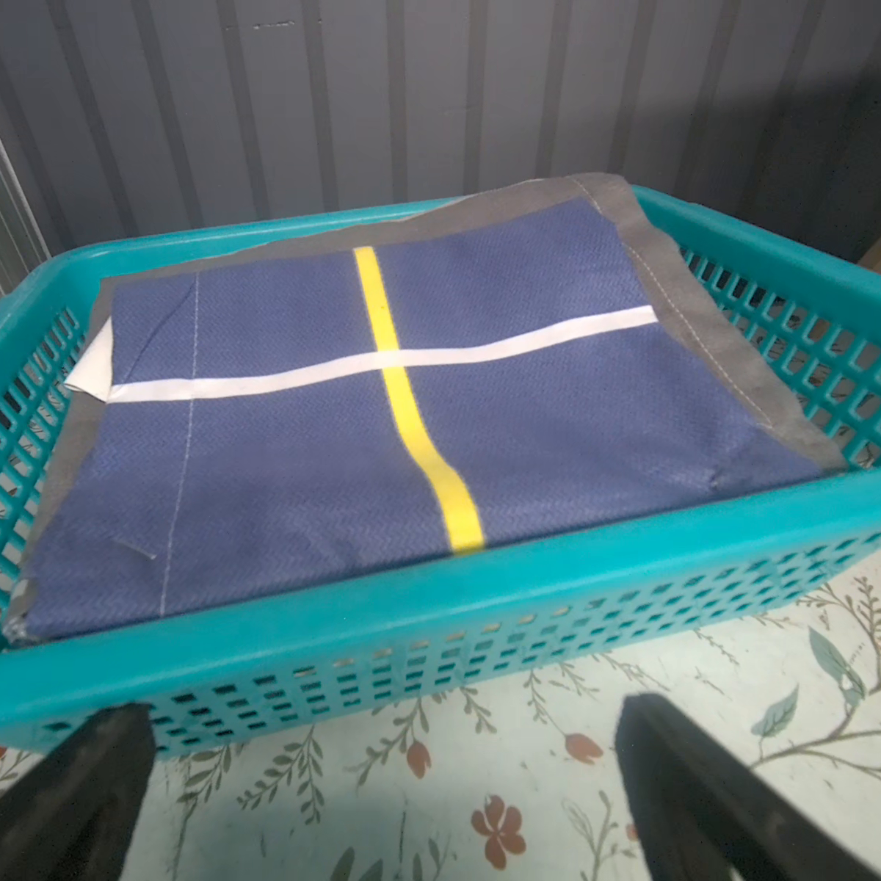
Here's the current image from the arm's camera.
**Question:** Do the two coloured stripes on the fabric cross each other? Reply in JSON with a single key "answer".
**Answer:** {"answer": "yes"}

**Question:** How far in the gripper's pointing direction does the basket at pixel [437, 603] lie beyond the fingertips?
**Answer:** 0.6 in

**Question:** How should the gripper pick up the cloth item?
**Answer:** Pinch a raised edge and lift gently.

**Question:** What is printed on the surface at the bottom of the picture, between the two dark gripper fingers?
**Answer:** It is a pattern of flowers, leaves and sprigs on a pale background.

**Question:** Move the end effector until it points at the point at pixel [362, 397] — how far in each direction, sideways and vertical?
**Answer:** left by 0.2 in, up by 0.8 in

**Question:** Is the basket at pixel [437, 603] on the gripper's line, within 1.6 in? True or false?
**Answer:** true

